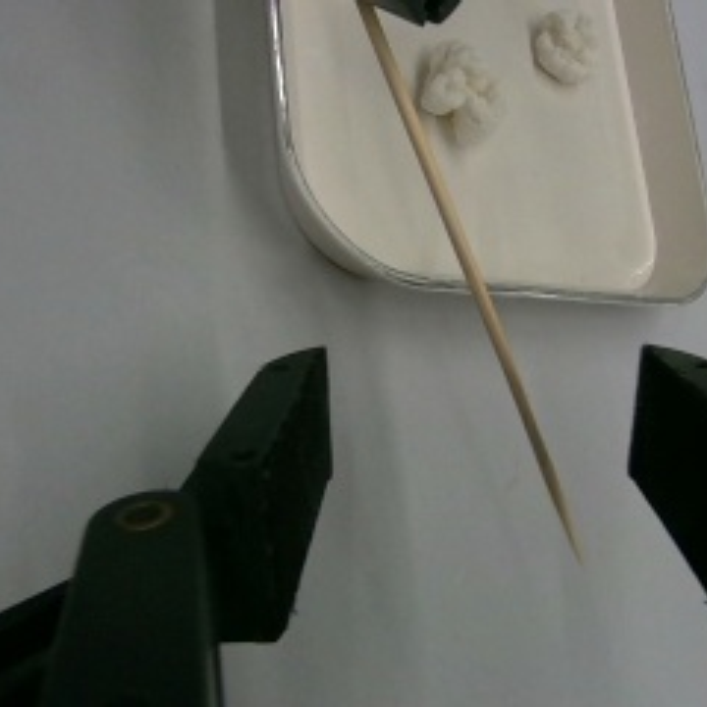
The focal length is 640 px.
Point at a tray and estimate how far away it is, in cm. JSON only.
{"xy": [578, 184], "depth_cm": 20.0}
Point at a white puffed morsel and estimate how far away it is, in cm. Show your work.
Location: (463, 95)
Edge pixels: (431, 63), (494, 126)
Span in pixels = √((494 - 431)² + (126 - 63)²) = 89 px
True span ≈ 2.2 cm
Distance from the camera = focal length × true span / span in pixels = 640 × 2.2 / 89 = 15.8 cm
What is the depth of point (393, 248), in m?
0.152
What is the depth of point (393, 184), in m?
0.156
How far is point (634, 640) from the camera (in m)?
0.178
